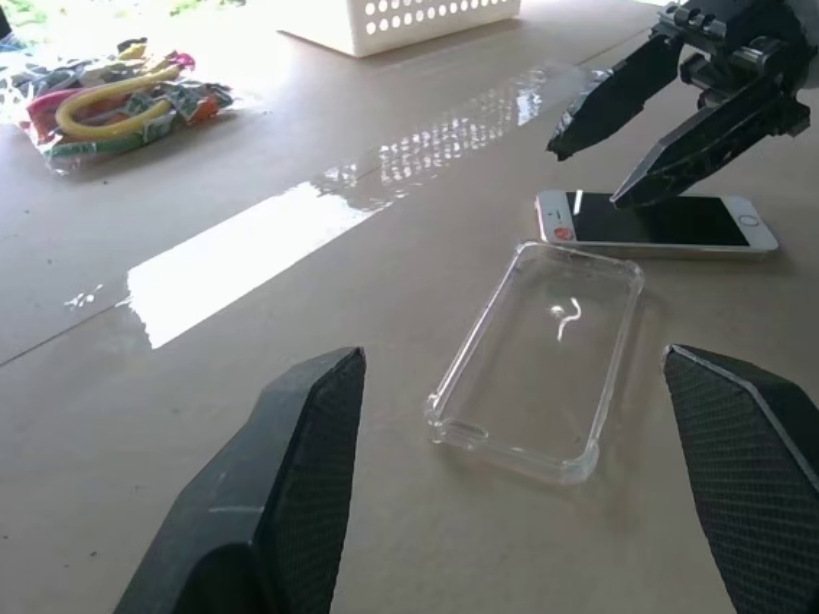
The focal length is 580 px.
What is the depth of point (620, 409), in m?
0.207
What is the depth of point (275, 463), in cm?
6.5
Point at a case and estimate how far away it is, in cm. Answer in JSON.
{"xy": [542, 360], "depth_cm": 22.5}
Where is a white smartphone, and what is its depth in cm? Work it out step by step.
Pixel: (657, 223)
Endpoints: (538, 219), (769, 230)
Size in pixels = √((769 - 538)² + (230 - 219)²) = 231 px
Actual size ≈ 11.6 cm
Depth = focal length · actual size / size in pixels = 580 · 11.6 / 231 = 29.1 cm
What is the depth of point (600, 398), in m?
0.211
